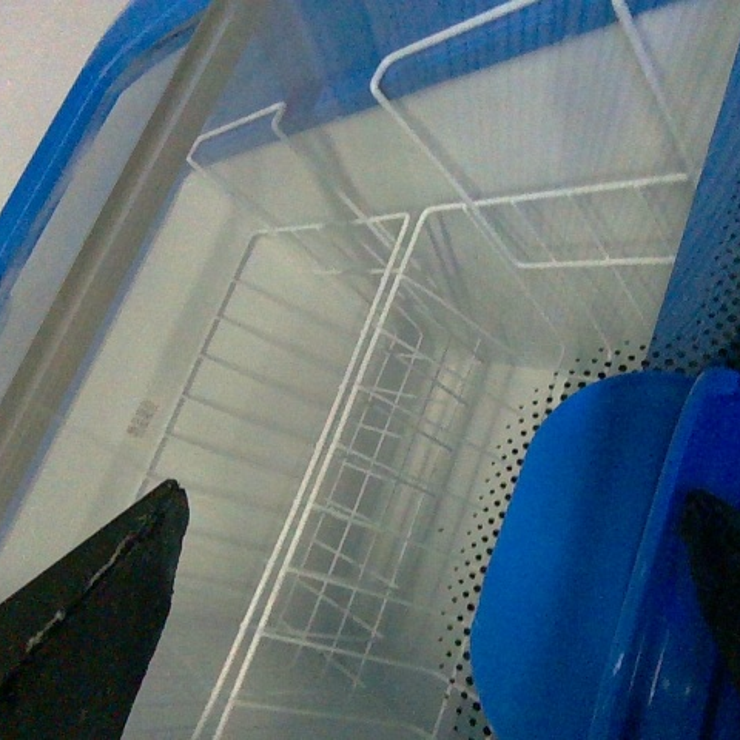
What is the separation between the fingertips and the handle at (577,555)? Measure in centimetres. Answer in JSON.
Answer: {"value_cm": 3.0}
